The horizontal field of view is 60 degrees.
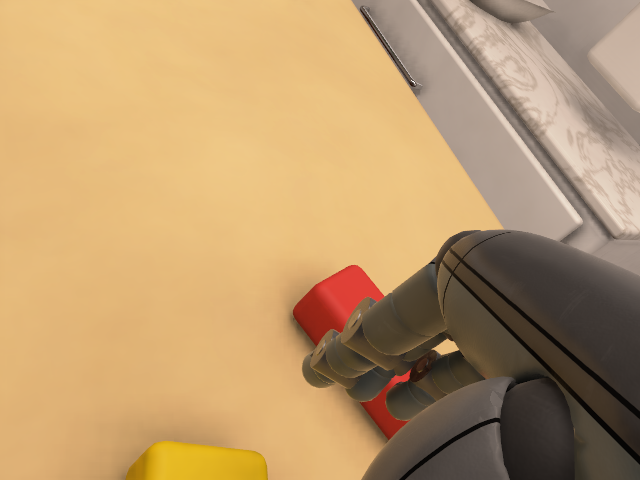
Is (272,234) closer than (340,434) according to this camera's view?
No

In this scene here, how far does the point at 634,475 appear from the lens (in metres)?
0.064

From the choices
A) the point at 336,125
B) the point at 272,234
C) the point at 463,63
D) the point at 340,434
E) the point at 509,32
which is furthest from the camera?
the point at 509,32

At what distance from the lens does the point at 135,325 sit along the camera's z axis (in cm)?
31.6

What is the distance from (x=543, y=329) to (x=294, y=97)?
52.2cm

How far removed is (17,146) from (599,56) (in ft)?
4.298

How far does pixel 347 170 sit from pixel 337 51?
245 mm

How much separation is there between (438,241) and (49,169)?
1.200ft

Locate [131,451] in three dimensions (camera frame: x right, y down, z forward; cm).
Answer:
(-9.3, 10.4, 27.3)

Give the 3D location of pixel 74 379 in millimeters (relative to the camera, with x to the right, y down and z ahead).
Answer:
(-123, 70, 279)

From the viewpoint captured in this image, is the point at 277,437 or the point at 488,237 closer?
the point at 488,237

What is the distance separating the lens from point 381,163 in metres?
0.601

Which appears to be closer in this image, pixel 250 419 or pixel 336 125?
pixel 250 419

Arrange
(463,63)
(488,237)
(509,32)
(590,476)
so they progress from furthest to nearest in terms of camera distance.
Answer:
(509,32), (463,63), (488,237), (590,476)

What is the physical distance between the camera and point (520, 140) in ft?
3.802

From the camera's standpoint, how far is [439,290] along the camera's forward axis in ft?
0.432

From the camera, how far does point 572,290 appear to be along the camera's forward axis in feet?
0.307

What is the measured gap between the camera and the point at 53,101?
0.387 m

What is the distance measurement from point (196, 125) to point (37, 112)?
0.124 meters

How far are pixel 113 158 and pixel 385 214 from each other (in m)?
0.261

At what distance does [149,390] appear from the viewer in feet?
0.975

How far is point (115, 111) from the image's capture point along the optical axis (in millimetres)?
416

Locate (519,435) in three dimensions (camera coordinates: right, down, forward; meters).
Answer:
(0.029, 0.028, 0.081)
